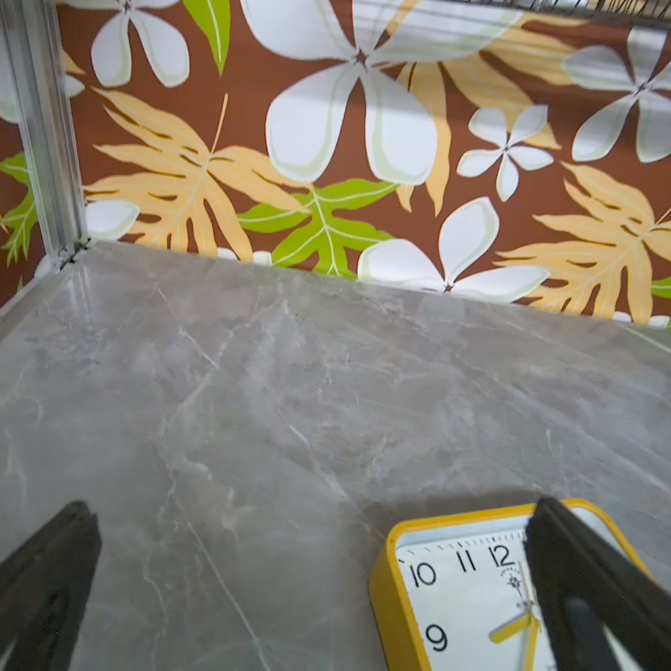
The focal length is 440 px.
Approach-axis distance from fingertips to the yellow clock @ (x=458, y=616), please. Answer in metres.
about 0.064 m
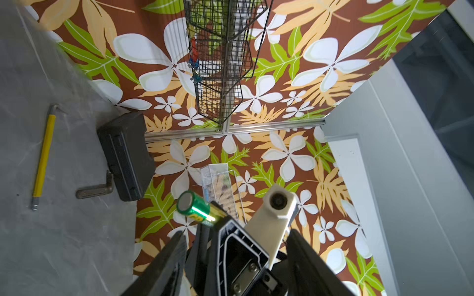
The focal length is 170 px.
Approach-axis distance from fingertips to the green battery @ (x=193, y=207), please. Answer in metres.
about 0.010 m
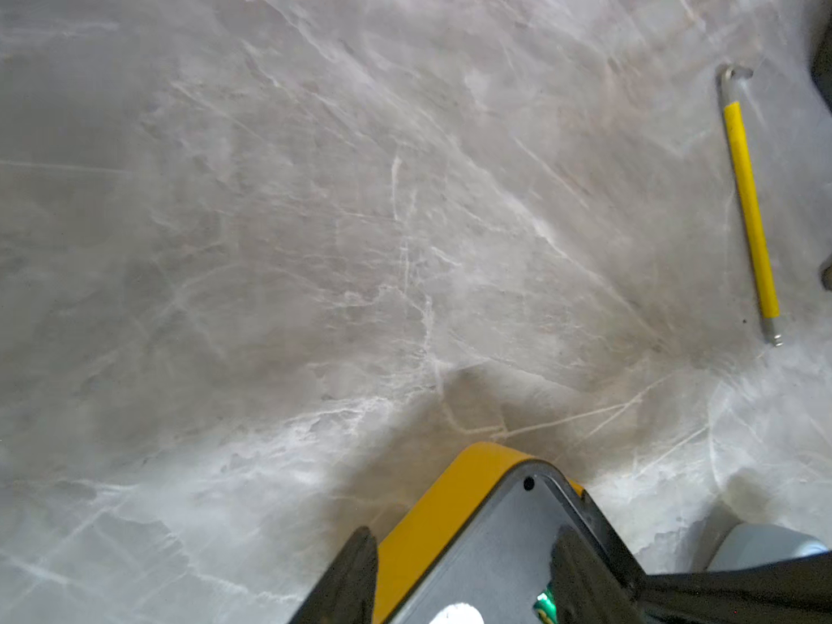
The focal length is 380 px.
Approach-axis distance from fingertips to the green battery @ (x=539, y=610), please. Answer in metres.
about 0.022 m
